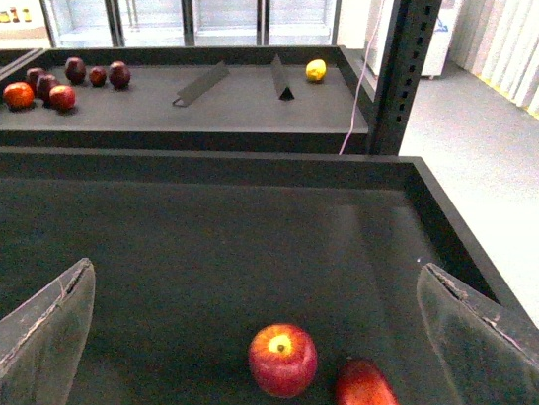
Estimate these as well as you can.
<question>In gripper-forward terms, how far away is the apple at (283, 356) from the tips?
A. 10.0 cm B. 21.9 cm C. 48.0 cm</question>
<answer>B. 21.9 cm</answer>
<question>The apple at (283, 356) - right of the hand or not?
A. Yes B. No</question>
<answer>A. Yes</answer>
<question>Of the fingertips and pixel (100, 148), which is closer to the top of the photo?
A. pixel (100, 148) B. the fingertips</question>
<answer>A. pixel (100, 148)</answer>
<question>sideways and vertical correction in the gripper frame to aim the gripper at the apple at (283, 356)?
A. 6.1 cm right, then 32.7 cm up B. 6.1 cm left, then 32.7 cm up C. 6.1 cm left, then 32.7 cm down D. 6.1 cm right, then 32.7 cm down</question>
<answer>D. 6.1 cm right, then 32.7 cm down</answer>
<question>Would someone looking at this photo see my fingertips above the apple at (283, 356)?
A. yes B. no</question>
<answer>A. yes</answer>
